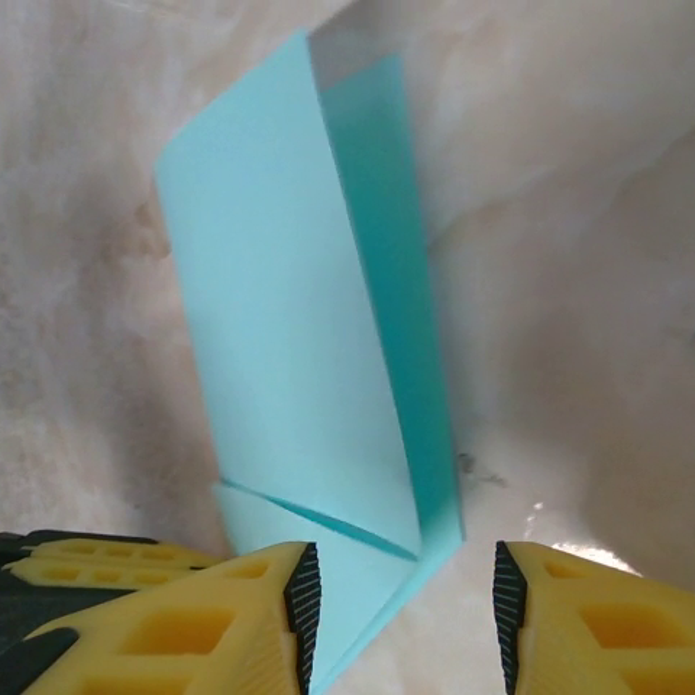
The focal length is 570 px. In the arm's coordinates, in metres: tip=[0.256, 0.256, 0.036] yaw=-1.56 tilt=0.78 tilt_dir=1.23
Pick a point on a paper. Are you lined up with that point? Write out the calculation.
Paper: pixel (285, 184)
Spot straight below the gripper: (497, 512)
Error right in the picture: about -0.055 m
Error up in the picture: about 0.065 m
Picture right, in the arm's axes = (cos(yaw), sin(yaw)) = (cos(-1.56), sin(-1.56)) = (0.011, -1.000)
Picture up, in the arm's axes = (-sin(yaw), cos(yaw)) = (1.000, 0.011)
Move = error right * picture right + error up * picture up = -0.055 * (0.011, -1.000) + 0.065 * (1.000, 0.011) = (0.064, 0.056) m
Goal = tip + move = (0.256, 0.256) + (0.064, 0.056) = (0.320, 0.312) m
Length of the move = sqrt(0.064^2 + 0.056^2) = 0.085 m
Lined up (within 0.02 m)? 0.085 >= 0.02, so no
